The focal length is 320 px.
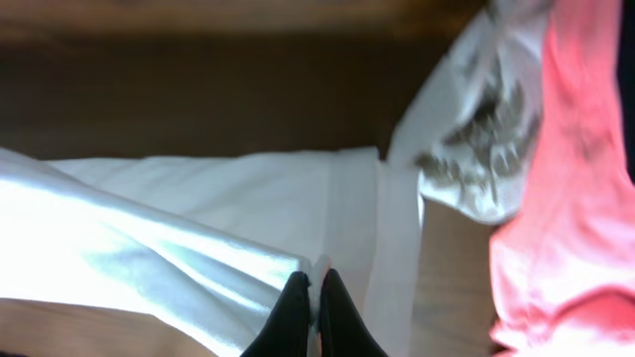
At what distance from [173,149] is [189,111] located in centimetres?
2.9

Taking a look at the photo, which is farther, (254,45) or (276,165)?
(276,165)

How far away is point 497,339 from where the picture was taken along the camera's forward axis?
0.727 feet

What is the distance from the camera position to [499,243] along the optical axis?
7.12 inches

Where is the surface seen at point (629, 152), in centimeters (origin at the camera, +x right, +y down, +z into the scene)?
(12.2, -1.0, 12.3)

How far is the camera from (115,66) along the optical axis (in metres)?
0.165

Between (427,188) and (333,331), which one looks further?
(427,188)

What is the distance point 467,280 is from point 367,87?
0.473 ft

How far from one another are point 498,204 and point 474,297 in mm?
106

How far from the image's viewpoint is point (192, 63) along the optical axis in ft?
0.514

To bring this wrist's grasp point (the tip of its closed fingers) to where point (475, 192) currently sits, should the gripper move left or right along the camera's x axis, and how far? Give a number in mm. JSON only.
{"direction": "right", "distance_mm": 71}

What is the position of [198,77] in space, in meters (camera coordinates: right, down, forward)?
(-0.058, -0.050, 0.160)

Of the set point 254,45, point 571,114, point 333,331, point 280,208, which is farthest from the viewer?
point 280,208

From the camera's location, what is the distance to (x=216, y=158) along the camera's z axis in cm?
18.5

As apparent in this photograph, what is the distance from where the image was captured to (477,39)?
0.394 feet

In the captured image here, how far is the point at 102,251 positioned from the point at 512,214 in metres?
0.227

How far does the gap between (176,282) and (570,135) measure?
7.90 inches

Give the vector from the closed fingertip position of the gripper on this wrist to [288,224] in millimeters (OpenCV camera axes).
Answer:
(-13, -10, 72)

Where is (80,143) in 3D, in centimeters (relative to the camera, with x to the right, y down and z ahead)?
(-14.5, -2.1, 19.8)

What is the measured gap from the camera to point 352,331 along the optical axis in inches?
2.40

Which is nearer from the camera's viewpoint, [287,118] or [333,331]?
[333,331]

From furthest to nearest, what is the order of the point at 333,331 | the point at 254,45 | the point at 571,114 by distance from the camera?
1. the point at 254,45
2. the point at 571,114
3. the point at 333,331

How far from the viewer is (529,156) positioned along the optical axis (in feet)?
0.427

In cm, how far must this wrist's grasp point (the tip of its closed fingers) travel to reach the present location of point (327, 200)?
7.0

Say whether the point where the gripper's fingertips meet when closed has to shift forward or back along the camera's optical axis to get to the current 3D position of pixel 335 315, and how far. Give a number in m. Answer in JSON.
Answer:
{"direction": "back", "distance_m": 0.028}

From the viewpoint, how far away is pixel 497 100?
128 mm

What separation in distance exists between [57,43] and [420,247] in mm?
229
